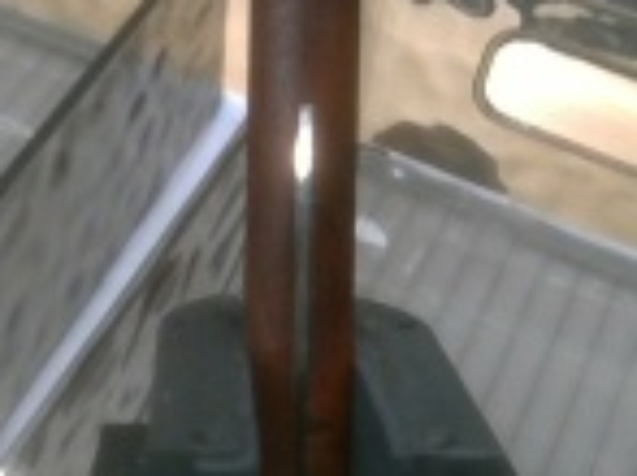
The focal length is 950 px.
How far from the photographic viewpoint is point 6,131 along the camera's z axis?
288 mm

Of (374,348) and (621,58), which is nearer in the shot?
(374,348)

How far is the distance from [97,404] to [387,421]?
0.367 ft

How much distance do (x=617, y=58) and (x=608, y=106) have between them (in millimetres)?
15

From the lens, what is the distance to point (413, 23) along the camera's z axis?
26.0cm

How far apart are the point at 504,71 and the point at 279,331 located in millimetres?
186

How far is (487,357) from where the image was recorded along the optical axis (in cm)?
26.2

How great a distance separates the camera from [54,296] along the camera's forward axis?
23.1 centimetres

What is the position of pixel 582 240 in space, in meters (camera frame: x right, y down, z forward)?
(0.076, 0.001, 0.288)

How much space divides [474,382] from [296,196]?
180mm

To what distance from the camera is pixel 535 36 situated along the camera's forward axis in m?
0.25

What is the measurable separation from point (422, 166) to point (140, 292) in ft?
0.46

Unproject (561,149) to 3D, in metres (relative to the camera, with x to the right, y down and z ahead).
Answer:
(0.066, -0.024, 0.272)

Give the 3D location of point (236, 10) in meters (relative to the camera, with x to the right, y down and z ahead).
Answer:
(-0.025, -0.066, 0.282)

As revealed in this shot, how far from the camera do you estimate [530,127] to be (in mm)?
270

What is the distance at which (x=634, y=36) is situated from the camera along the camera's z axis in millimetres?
235

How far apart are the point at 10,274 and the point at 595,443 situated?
155 millimetres

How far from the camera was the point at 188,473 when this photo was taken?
70mm

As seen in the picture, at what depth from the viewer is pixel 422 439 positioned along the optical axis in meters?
0.08
